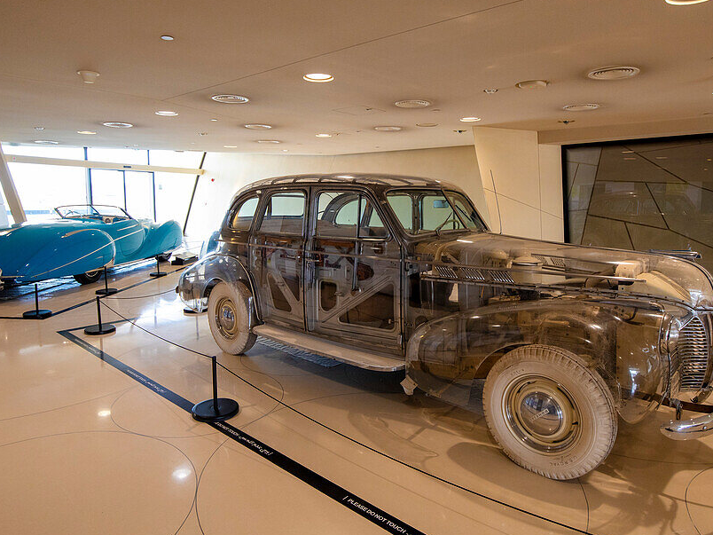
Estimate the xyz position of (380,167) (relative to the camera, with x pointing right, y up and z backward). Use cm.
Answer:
(74, 316, -1408)

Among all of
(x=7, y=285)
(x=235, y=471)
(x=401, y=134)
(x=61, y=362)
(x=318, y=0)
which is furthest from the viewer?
(x=401, y=134)

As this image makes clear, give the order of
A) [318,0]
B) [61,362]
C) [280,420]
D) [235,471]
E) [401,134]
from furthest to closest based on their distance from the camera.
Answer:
[401,134]
[61,362]
[280,420]
[235,471]
[318,0]

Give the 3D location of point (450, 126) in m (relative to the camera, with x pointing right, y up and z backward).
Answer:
(1.63, 2.45, -7.77)

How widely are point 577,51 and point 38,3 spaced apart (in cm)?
364

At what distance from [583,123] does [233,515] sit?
734 centimetres

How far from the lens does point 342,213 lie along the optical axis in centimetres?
424

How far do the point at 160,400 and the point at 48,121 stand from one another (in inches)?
242

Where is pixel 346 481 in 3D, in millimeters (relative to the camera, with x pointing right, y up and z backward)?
(-65, -1380, -2919)

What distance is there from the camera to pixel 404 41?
126 inches

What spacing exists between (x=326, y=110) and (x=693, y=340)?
4.92m

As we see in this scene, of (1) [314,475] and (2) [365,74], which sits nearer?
(1) [314,475]

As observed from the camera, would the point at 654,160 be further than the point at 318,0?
Yes

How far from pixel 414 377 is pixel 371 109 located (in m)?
3.88

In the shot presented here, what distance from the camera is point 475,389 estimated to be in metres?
4.46

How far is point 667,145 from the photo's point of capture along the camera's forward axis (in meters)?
8.01

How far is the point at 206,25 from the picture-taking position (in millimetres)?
2975

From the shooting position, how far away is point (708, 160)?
7582 mm

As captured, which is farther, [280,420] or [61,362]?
[61,362]

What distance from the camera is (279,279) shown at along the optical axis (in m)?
4.67

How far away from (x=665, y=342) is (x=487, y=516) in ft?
4.89

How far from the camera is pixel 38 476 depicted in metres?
2.94

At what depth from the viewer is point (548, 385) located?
294cm
